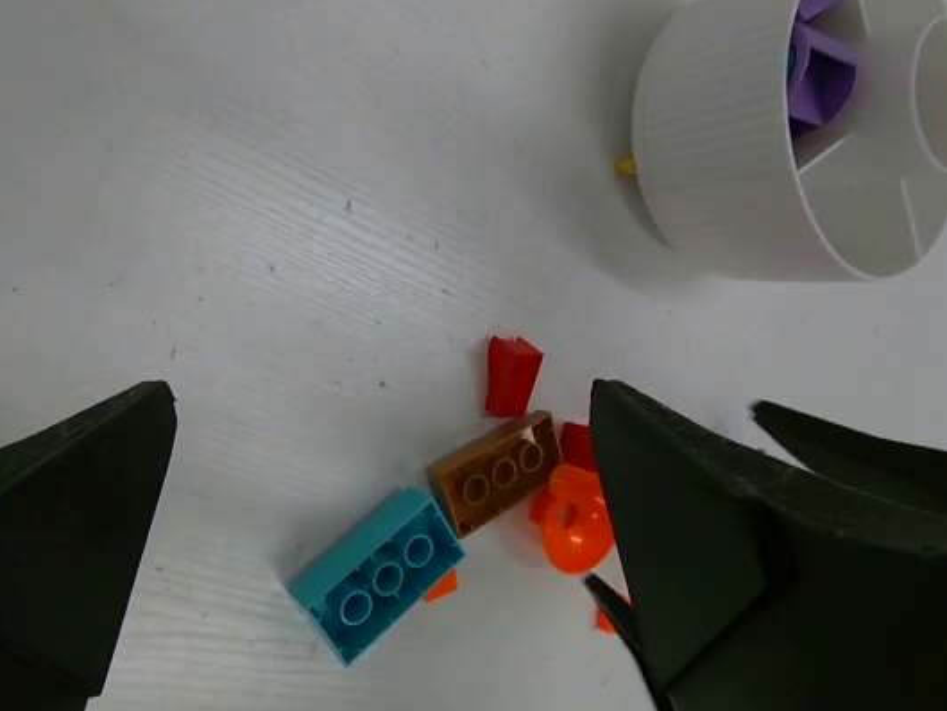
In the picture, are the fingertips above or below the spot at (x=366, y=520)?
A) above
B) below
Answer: A
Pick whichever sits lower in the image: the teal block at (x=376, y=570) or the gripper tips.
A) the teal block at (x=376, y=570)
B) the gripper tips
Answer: A
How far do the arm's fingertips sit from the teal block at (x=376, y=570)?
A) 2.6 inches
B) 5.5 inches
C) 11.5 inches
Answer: B
